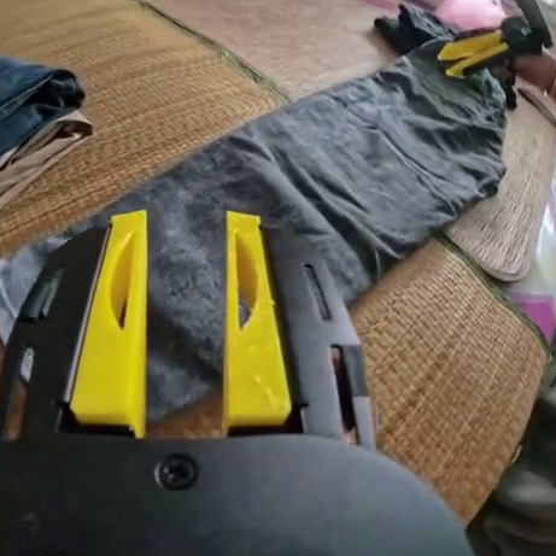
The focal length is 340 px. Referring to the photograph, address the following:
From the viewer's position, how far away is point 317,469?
0.185 ft

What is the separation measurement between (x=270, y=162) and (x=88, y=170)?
0.635 feet

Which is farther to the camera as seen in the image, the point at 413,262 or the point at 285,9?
the point at 285,9

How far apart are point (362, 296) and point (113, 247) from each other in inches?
10.20

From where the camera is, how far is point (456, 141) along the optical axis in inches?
20.05

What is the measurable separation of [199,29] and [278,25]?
0.657 ft

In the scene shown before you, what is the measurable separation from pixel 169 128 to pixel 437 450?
1.374 ft

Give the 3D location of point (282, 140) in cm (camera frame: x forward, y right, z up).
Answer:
(37.7, 1.0, 15.8)

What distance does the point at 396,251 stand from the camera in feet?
1.141

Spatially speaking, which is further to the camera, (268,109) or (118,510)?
(268,109)

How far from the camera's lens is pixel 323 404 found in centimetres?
7.3

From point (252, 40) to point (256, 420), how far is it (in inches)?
26.31

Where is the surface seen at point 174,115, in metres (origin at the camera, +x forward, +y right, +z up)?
(0.360, -0.119, 0.194)

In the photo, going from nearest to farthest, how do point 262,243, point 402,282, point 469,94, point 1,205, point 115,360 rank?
point 115,360
point 262,243
point 1,205
point 402,282
point 469,94

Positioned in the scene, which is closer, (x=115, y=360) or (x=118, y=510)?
(x=118, y=510)

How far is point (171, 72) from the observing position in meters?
0.406

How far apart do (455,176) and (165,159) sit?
0.398m

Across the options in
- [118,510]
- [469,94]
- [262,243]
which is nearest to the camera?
[118,510]

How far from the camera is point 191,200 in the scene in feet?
0.988

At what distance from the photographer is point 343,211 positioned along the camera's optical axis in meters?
0.353

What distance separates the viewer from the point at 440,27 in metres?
0.724

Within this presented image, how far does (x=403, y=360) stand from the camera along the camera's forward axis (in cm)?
29.6

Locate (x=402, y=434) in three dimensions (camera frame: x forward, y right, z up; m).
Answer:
(0.263, 0.105, -0.128)
